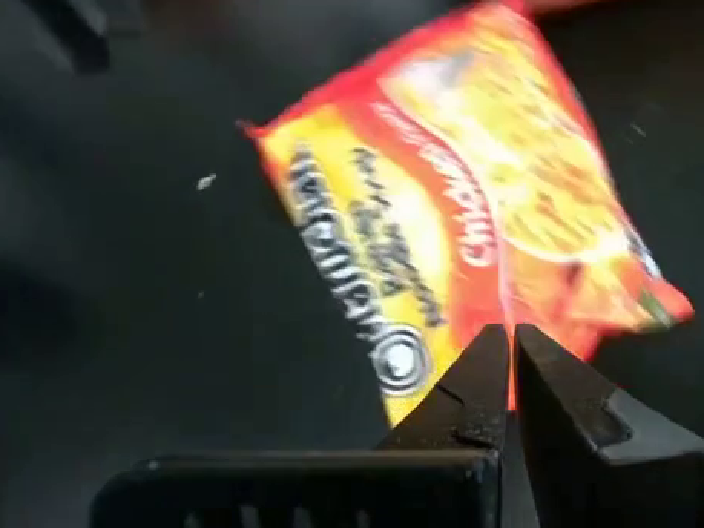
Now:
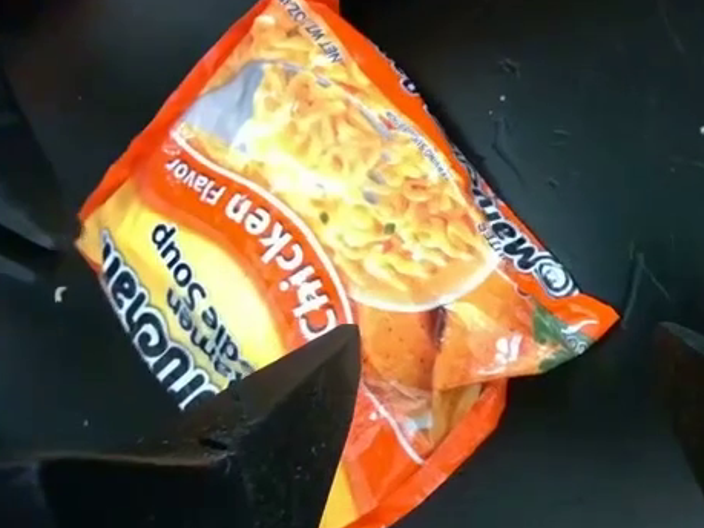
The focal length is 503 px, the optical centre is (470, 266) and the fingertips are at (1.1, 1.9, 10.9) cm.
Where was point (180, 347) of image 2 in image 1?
[347, 245]
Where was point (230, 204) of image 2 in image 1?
[425, 149]
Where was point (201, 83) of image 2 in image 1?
[411, 49]
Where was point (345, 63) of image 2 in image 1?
[540, 70]
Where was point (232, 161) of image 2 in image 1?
[432, 118]
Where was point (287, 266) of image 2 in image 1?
[463, 204]
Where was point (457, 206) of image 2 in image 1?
[602, 195]
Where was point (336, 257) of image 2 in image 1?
[502, 208]
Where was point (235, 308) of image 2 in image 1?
[414, 226]
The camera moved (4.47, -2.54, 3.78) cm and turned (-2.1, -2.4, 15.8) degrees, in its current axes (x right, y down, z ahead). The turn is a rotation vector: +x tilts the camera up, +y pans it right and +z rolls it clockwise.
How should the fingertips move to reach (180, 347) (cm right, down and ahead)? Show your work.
In image 1: (347, 245)
Lens distortion: small
Without the rotation = (347, 245) rotated by (2.1, 2.4, -15.8) degrees = (365, 258)
Disparity in x = 365 - 180 = 185 px
Pixels from centre = 365 - 470 = -105 px
Depth = (focal length · move right - pixels from centre · move ahead) / disparity = (503 · 4.47 - (-105) · 3.78) / 185 = (2248.41 - (-396.9)) / 185 = 2645.31 / 185 = 14.3 cm
Right of the camera = (x - centre x) · depth / focal length = (180 - 470) · 14.3 / 503 = -8.2 cm
Down from the camera = (y - centre y) · depth / focal length = (347 - 266) · 14.3 / 503 = 2.3 cm
Offset = (right, down, depth) - fingertips = (-8.2, 2.3, 14.3) - (1.1, 1.9, 10.9) = (-9.3, 0.4, 3.4) cm
Would the fingertips close on that exact spot? no
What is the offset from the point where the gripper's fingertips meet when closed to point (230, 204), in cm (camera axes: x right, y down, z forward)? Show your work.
In image 1: (425, 149)
Lens distortion: small
Without the rotation = (425, 149) rotated by (2.1, 2.4, -15.8) degrees = (413, 144)
Disparity in x = 413 - 230 = 183 px
Pixels from centre = 413 - 470 = -57 px
Depth = (focal length · move right - pixels from centre · move ahead) / disparity = (503 · 4.47 - (-57) · 3.78) / 183 = (2248.41 - (-215.46)) / 183 = 2463.87 / 183 = 13.5 cm
Right of the camera = (x - centre x) · depth / focal length = (230 - 470) · 13.5 / 503 = -6.4 cm
Down from the camera = (y - centre y) · depth / focal length = (204 - 266) · 13.5 / 503 = -1.7 cm
Offset = (right, down, depth) - fingertips = (-6.4, -1.7, 13.5) - (1.1, 1.9, 10.9) = (-7.5, -3.6, 2.6) cm
Would the fingertips close on that exact spot? no
